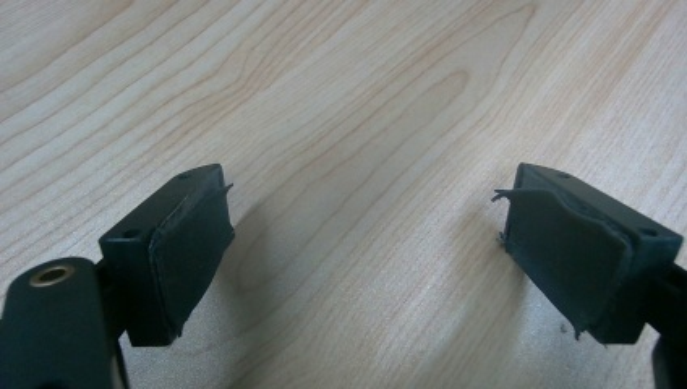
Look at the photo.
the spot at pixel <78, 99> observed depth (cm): 12
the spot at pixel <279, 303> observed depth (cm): 10
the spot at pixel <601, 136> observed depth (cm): 12
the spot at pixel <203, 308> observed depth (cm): 10
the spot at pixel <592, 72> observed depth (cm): 13
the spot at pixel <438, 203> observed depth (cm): 11
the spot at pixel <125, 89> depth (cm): 12
